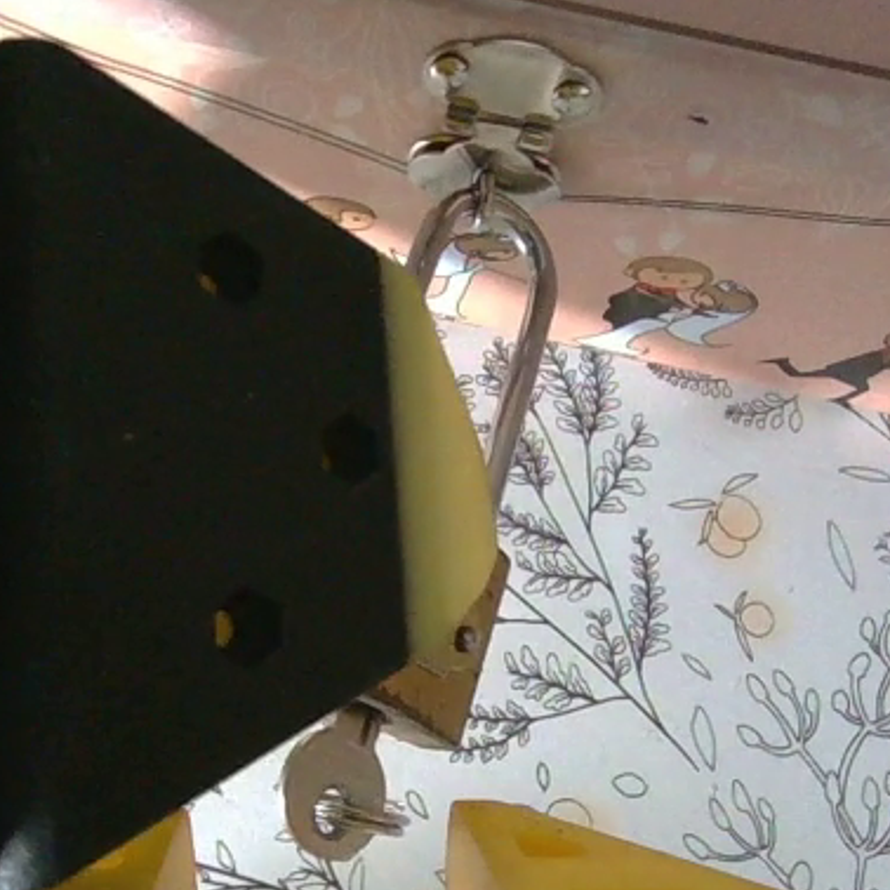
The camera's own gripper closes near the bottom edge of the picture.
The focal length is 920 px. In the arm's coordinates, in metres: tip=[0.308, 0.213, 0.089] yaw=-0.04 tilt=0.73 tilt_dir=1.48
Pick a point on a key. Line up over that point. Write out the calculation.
Key: at (333, 771)
Going straight down, the gripper lands at: (317, 844)
Error right in the image: about 0.002 m
Error up in the image: about 0.008 m
Image right, in the arm's axes = (cos(yaw), sin(yaw)) = (cos(-0.04), sin(-0.04)) = (0.999, -0.040)
Image up, in the arm's axes = (-sin(yaw), cos(yaw)) = (0.040, 0.999)
Move = error right * image right + error up * image up = 0.002 * (0.999, -0.040) + 0.008 * (0.040, 0.999) = (0.002, 0.008) m
New position = tip + move = (0.308, 0.213) + (0.002, 0.008) = (0.310, 0.221) m
Length of the move = sqrt(0.002^2 + 0.008^2) = 0.008 m
Lined up to begin with (within 0.02 m)? 0.008 < 0.02, so yes
